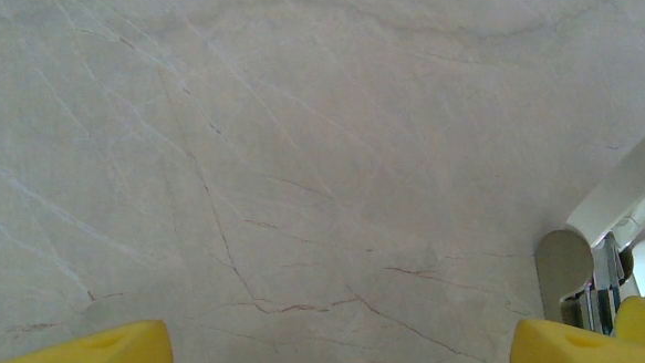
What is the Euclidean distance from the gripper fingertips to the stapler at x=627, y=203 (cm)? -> Estimated at 12.9 cm.
